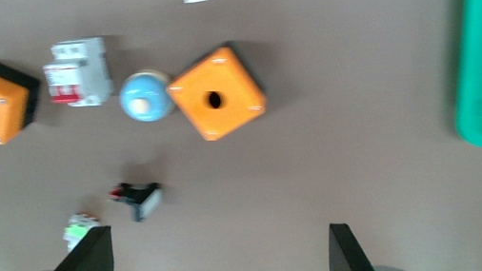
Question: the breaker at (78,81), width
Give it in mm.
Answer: 70 millimetres

